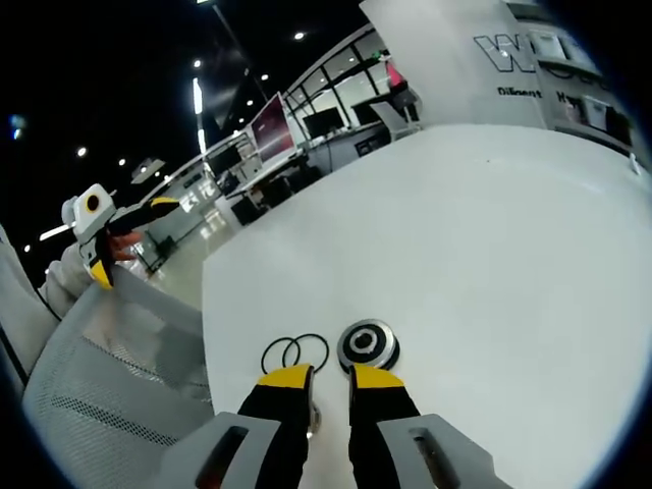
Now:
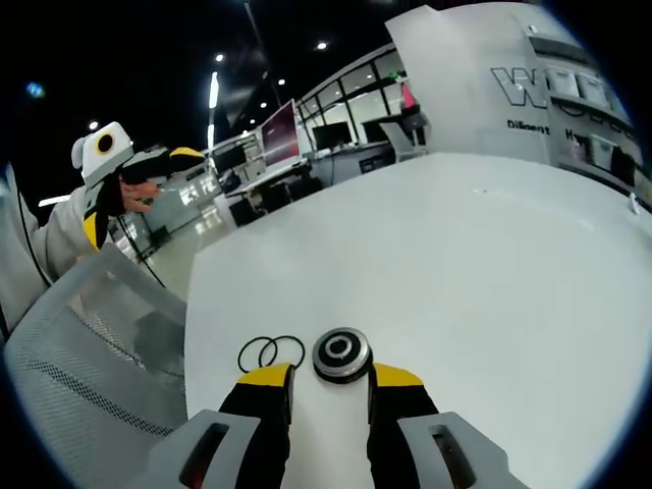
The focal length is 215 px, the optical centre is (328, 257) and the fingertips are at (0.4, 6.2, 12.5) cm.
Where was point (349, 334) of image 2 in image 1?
[373, 326]
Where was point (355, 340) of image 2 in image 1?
[379, 332]
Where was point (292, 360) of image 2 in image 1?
[316, 359]
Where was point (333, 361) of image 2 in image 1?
[359, 356]
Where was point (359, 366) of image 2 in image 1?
[387, 359]
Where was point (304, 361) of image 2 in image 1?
[328, 358]
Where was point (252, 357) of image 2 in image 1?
[275, 358]
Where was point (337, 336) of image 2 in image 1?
[361, 330]
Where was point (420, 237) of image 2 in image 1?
[428, 216]
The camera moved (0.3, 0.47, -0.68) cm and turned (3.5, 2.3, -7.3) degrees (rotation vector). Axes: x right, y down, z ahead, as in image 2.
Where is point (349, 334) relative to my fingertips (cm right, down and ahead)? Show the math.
Same point in image 1: (373, 326)
Lens distortion: small
With the camera's turn undone = (373, 326) rotated by (-3.5, -2.3, 7.3) degrees = (355, 345)
Disparity in y = 345 - 334 = 11 px
Pixels from centre = 345 - 257 = 88 px
Depth = (focal length × move down - pixels from centre × move ahead) / disparity = (215 × 0.47 - 88 × (-0.68)) / 11 = (101.05 - (-59.84)) / 11 = 160.89 / 11 = 14.6 cm
Right of the camera ≈ 1.5 cm
Down from the camera ≈ 5.5 cm
Offset = (right, down, depth) - fingertips = (1.5, 5.5, 14.6) - (0.4, 6.2, 12.5) = (1.1, -0.7, 2.1) cm
Between the fingers? no
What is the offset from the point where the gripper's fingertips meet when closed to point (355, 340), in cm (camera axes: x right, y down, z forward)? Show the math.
Same point in image 1: (379, 332)
Lens distortion: small
With the camera's turn undone = (379, 332) rotated by (-3.5, -2.3, 7.3) degrees = (360, 352)
Disparity in y = 352 - 340 = 12 px
Pixels from centre = 352 - 257 = 95 px
Depth = (focal length × move down - pixels from centre × move ahead) / disparity = (215 × 0.47 - 95 × (-0.68)) / 12 = (101.05 - (-64.6)) / 12 = 165.65 / 12 = 13.8 cm
Right of the camera ≈ 1.8 cm
Down from the camera ≈ 5.7 cm
Offset = (right, down, depth) - fingertips = (1.8, 5.7, 13.8) - (0.4, 6.2, 12.5) = (1.4, -0.5, 1.3) cm
Between the fingers? maybe
